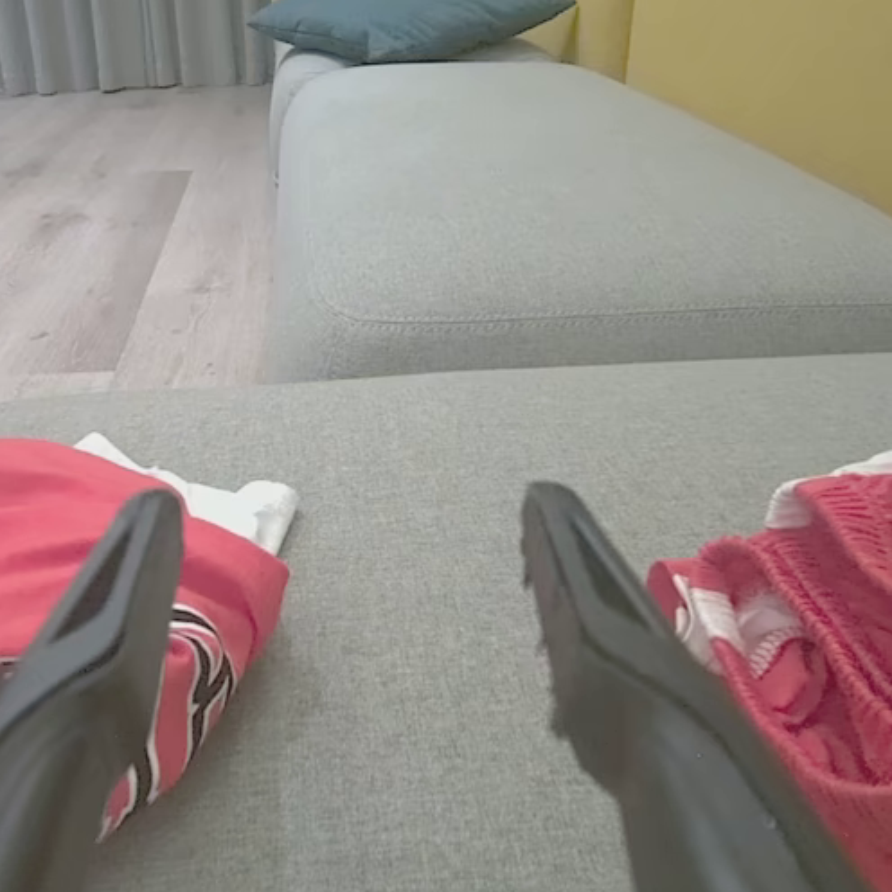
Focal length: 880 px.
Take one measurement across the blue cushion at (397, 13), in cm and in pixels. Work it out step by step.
True size ≈ 65.1 cm
Endpoints: (248, 22), (573, 3)
Size in pixels = √((573 - 248)² + (22 - 3)²) = 326 px
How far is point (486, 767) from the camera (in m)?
0.24
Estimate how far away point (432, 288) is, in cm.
64.7
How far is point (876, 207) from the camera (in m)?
0.86
